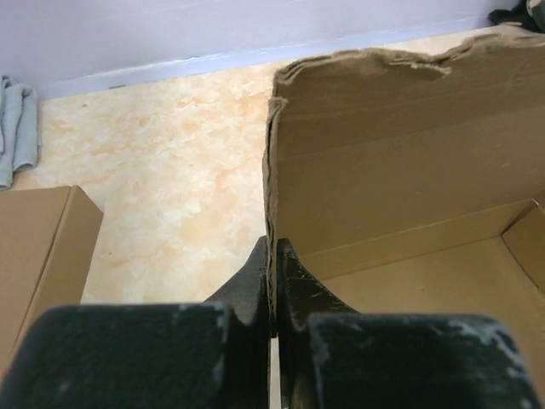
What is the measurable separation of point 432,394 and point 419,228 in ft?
0.888

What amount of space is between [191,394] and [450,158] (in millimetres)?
194

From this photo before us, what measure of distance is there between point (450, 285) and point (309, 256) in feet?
0.536

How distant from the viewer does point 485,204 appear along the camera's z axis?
27.1 cm

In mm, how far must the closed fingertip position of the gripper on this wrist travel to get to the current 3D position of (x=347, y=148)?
54

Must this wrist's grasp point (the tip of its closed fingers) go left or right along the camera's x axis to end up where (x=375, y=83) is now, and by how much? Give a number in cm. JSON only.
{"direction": "right", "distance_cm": 3.2}

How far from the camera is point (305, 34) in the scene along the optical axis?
1.778 feet

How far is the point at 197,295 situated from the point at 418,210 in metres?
0.227

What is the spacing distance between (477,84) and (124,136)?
45.1 centimetres

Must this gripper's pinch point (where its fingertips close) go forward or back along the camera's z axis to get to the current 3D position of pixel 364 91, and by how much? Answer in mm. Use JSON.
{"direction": "back", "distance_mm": 37}

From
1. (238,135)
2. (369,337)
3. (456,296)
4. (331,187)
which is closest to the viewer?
(369,337)

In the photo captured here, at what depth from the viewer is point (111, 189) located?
1.376 ft

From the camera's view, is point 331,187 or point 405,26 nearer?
point 331,187

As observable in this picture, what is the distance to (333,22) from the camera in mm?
533

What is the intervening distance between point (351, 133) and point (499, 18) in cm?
61.1

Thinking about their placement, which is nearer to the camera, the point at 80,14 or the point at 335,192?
the point at 335,192

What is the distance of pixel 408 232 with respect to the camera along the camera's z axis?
279 mm

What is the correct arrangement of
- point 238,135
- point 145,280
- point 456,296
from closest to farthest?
point 456,296
point 145,280
point 238,135

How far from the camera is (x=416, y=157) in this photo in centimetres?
17.4

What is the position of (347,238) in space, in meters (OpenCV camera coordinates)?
(0.054, 0.025, 0.256)

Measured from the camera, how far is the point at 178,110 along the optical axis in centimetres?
49.0

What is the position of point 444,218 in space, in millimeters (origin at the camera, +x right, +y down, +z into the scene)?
(138, 11, 272)

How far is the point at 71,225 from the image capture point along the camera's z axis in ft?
1.113

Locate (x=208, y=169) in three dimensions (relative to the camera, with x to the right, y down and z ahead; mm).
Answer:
(-88, -45, 426)

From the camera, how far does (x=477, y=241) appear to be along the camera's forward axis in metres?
0.348

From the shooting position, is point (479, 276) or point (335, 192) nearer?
point (335, 192)

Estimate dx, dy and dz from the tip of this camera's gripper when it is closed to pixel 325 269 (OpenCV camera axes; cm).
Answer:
(4.4, 4.1, 15.9)
